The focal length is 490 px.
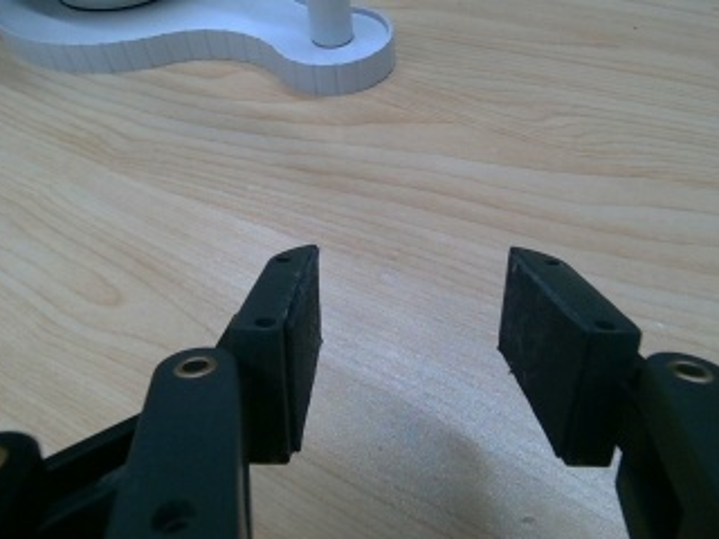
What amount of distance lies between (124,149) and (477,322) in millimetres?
163

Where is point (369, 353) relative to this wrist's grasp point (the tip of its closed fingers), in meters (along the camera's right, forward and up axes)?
(-0.009, 0.029, -0.018)

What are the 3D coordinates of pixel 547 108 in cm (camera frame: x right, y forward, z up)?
(8.2, 21.1, 7.0)

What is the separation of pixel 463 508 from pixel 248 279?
93 mm

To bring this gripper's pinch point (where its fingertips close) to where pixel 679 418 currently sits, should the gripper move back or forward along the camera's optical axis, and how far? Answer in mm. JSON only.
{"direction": "back", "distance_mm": 55}

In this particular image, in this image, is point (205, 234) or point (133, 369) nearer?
point (133, 369)

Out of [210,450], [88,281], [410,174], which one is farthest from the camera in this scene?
[410,174]

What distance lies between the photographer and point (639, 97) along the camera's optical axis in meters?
0.21

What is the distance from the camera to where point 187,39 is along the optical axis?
0.803 feet

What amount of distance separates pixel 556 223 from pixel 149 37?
21.1 cm

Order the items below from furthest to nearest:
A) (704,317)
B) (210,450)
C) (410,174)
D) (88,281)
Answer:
(410,174) > (88,281) > (704,317) > (210,450)

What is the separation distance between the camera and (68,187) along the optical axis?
0.20 metres

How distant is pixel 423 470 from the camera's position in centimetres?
12.0

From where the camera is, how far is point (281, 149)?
20.3 cm

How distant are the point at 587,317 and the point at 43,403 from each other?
0.14 meters

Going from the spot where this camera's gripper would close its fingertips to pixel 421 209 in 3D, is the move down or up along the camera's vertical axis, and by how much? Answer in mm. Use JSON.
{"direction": "up", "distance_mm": 28}

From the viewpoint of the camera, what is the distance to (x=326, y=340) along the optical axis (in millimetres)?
145

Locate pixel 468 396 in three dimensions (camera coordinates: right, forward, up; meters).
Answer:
(0.030, 0.131, -0.034)

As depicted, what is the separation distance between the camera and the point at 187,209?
183mm

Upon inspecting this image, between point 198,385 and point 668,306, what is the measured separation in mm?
140

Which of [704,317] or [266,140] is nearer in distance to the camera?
[704,317]

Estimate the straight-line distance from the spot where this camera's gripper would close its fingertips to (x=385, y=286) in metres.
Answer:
0.04

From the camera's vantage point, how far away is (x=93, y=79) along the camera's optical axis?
246mm

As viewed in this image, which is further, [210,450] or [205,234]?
[205,234]

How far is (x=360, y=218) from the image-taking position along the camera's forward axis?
0.575ft

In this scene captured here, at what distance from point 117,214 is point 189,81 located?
0.297 ft

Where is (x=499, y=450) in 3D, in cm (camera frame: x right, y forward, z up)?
(3.5, 12.2, -4.5)
